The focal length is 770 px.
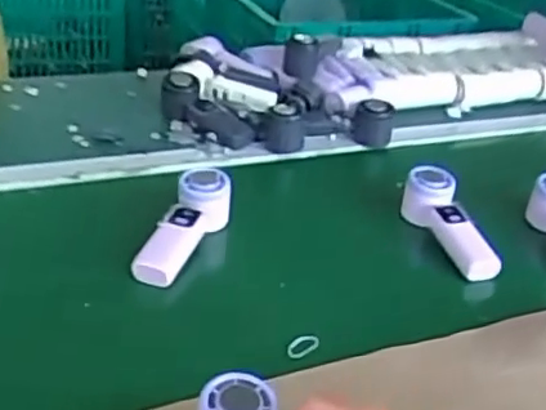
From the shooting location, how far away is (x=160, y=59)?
84.84 inches

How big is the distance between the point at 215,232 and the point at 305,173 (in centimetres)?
22.5

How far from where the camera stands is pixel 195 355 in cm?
80.4

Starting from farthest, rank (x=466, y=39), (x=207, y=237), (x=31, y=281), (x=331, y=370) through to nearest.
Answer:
(x=466, y=39), (x=207, y=237), (x=31, y=281), (x=331, y=370)

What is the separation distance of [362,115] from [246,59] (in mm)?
225

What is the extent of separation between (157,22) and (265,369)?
152.9 cm

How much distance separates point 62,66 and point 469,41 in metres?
0.99

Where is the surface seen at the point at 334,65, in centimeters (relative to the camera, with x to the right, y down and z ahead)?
(10.1, -23.0, 126.9)

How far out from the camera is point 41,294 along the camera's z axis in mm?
750

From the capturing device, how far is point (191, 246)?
2.655ft

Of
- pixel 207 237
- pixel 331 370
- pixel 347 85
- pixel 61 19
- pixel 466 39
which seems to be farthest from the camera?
pixel 61 19

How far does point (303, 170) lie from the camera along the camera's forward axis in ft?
3.44

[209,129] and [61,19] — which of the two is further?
[61,19]

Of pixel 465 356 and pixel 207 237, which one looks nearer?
pixel 465 356

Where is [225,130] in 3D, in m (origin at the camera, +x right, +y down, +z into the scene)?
(-0.065, -0.102, 1.063)

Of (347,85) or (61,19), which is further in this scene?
(61,19)

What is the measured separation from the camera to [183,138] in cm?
104.3

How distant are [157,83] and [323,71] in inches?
10.49

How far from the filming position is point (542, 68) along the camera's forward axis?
1314 mm

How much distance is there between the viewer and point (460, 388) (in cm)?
66.5

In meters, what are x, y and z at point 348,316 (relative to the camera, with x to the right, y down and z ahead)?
(0.081, 0.120, 0.828)

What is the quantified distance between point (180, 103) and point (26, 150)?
0.724 feet

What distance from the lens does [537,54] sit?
145.8cm
